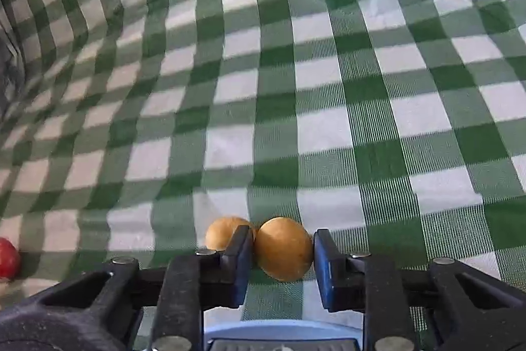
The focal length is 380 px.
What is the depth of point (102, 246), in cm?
21.6
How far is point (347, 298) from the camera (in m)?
0.093
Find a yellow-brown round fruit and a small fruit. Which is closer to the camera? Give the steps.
Yellow-brown round fruit: pixel (283, 248), depth ≈ 13.0 cm
Small fruit: pixel (0, 257), depth ≈ 20.0 cm
Depths: 13.0 < 20.0
Closer to the camera: yellow-brown round fruit
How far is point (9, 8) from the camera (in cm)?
39.6
